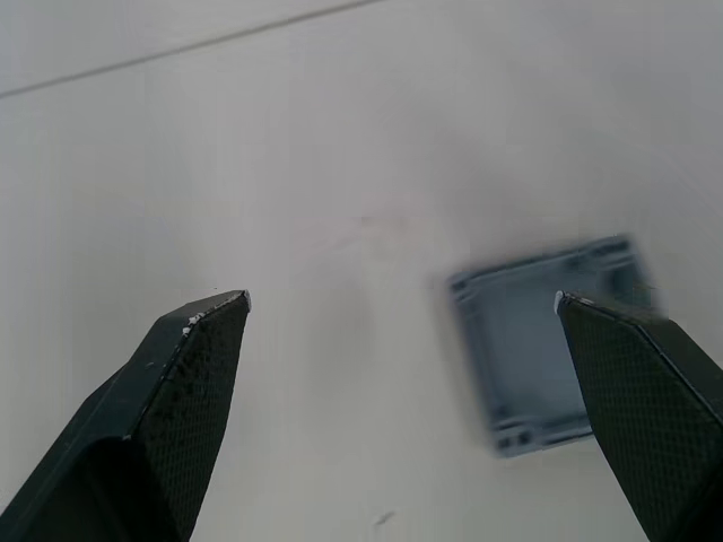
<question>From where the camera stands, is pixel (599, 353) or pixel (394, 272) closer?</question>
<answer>pixel (599, 353)</answer>
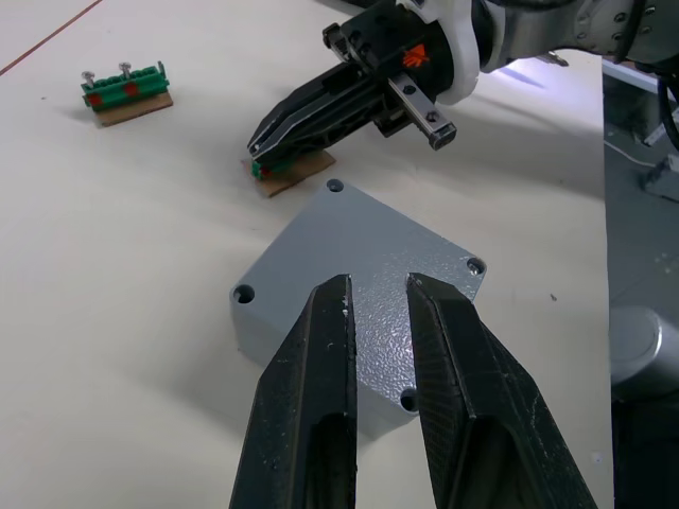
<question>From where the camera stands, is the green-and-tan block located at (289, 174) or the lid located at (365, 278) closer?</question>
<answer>the lid</answer>
